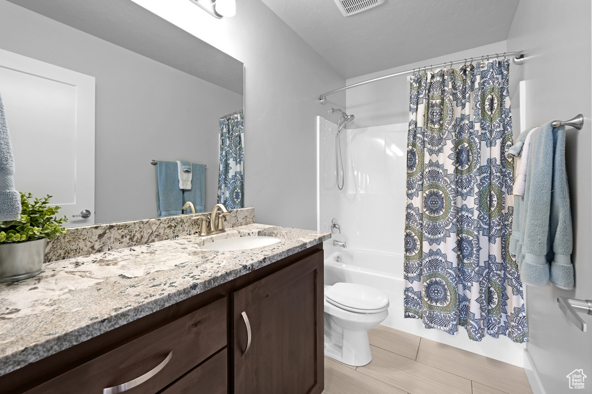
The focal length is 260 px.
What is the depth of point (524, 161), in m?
1.25
